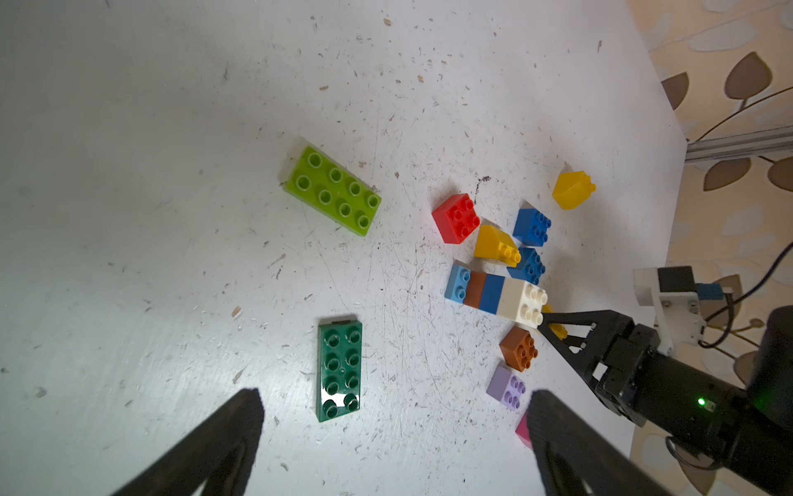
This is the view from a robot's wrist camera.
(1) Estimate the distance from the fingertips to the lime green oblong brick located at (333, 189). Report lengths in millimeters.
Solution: 138
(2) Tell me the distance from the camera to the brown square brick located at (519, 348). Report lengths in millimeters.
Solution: 300
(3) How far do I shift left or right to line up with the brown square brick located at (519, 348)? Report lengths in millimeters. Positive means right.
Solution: +135
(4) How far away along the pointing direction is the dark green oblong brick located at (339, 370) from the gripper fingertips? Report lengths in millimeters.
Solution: 79
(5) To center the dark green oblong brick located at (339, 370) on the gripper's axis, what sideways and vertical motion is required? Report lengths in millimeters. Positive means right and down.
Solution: [-40, +77]
